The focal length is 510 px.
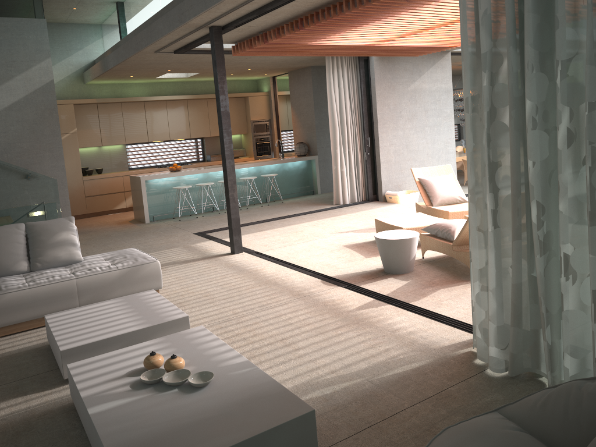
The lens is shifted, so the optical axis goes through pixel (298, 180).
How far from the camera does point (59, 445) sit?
2.78 m

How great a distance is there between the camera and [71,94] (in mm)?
11526

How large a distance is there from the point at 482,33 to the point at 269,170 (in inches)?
340

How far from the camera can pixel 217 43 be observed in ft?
21.4

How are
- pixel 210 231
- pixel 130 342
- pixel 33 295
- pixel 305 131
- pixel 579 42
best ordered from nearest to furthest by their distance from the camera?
1. pixel 579 42
2. pixel 130 342
3. pixel 33 295
4. pixel 210 231
5. pixel 305 131

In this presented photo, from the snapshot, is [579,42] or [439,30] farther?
[439,30]

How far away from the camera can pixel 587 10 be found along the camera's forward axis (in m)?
2.48

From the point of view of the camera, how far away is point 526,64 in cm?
276

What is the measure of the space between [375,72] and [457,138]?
9.67m

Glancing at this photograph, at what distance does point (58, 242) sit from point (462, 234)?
4.07 metres

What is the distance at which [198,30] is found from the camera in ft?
21.7

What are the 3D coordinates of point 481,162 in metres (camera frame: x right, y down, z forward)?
(1.14, -0.11, 3.19)

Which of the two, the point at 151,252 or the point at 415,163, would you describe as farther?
the point at 415,163

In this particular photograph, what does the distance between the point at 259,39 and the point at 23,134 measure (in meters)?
4.57

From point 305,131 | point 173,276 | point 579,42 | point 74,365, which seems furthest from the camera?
point 305,131

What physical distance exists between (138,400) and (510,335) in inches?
84.3

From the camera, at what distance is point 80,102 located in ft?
36.3

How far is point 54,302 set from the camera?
462 centimetres

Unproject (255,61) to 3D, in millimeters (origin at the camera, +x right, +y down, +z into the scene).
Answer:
(-841, -2359, 10254)

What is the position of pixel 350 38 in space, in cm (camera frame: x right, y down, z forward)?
(74, -199, 721)

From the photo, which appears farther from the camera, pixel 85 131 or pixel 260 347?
pixel 85 131

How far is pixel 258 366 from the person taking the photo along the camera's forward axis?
11.5 ft

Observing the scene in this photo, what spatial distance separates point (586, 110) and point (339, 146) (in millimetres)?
7622
